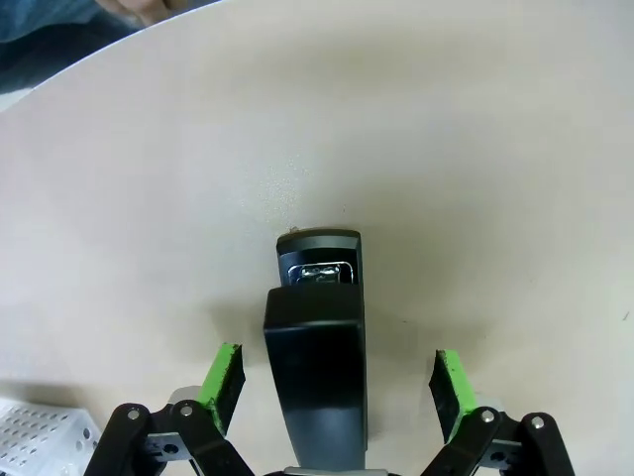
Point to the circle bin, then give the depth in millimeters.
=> I can't see the circle bin here.
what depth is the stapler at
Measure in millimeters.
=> The estimated depth of the stapler from the camera is 97 mm.
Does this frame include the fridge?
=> No.
